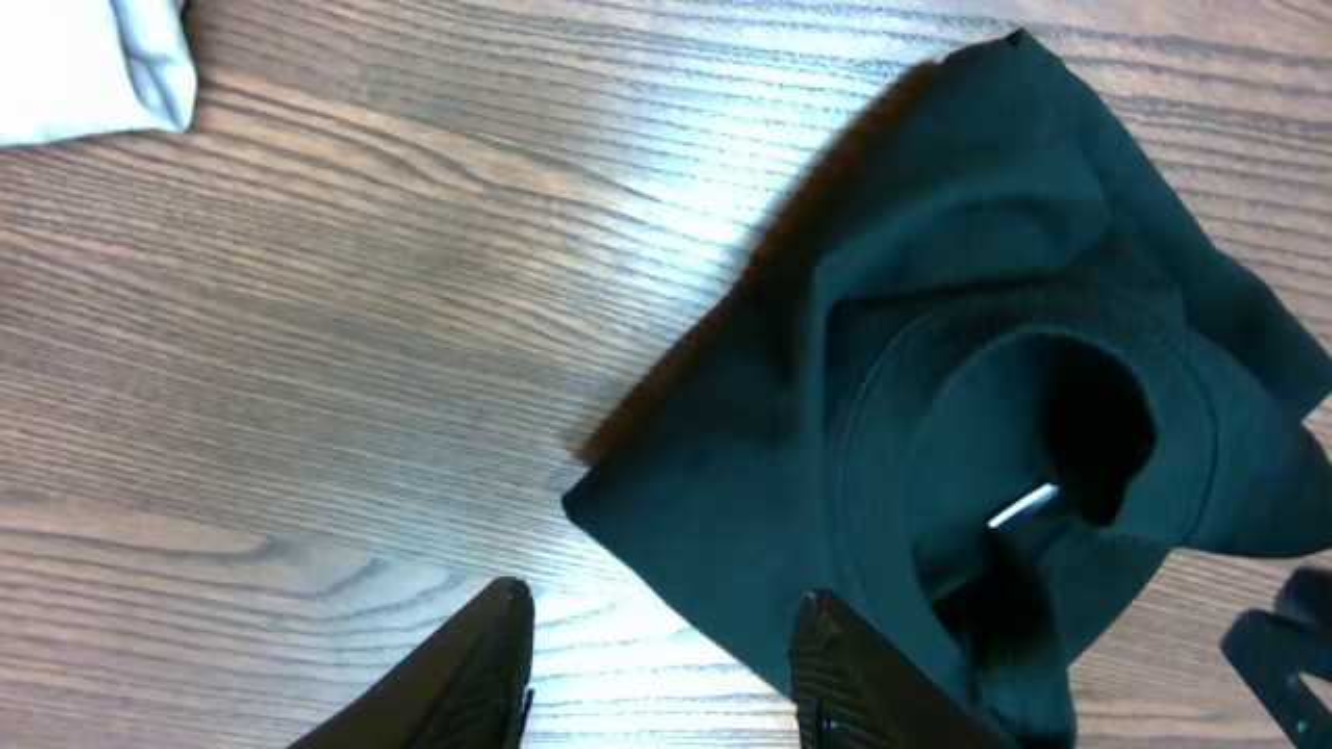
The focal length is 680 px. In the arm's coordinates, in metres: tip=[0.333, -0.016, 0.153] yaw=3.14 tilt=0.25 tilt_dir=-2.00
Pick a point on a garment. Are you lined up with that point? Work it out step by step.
Garment: pixel (94, 53)
Going straight down, the gripper lands at: (619, 369)
Error right in the picture ≈ -0.140 m
Error up in the picture ≈ 0.097 m
Picture right, in the arm's axes = (cos(yaw), sin(yaw)) = (cos(3.14), sin(3.14)) = (-1.000, 0.002)
Picture up, in the arm's axes = (-sin(yaw), cos(yaw)) = (-0.002, -1.000)
Move = error right · picture right + error up · picture up = -0.140 · (-1.000, 0.002) + 0.097 · (-0.002, -1.000) = (0.140, -0.097) m
Target = tip + move = (0.333, -0.016) + (0.140, -0.097) = (0.473, -0.113) m
Distance to move = √(0.140² + (-0.097)²) = 0.170 m
Lined up (within 0.02 m)? 0.170 ≥ 0.02, so no
